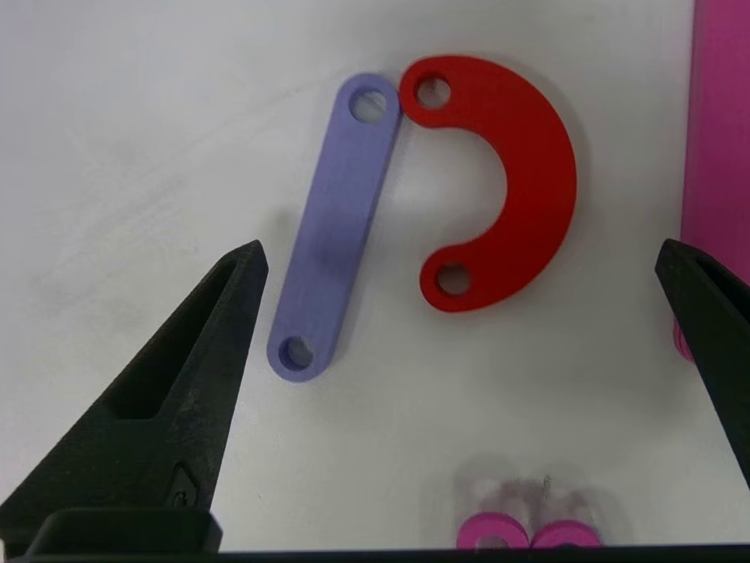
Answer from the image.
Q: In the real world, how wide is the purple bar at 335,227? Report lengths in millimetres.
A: approximately 19 mm
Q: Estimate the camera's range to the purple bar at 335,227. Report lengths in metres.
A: approximately 0.139 m
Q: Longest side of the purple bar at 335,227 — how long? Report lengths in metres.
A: approximately 0.088 m
